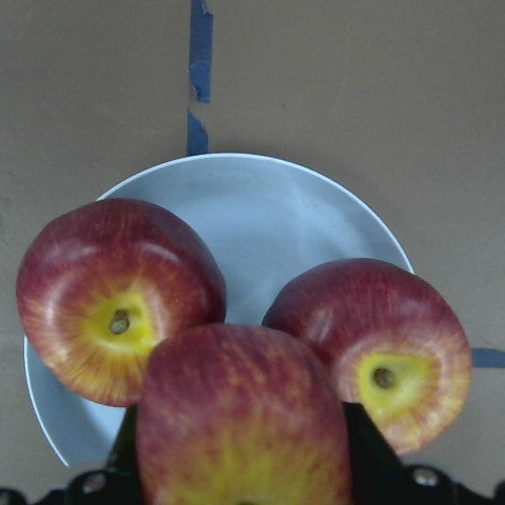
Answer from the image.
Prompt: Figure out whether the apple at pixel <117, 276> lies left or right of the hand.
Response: Left, judging by the image.

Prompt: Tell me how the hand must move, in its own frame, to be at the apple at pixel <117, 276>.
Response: It's 4.2 cm to the left, 4.9 cm up and 0.8 cm forward in the gripper's frame.

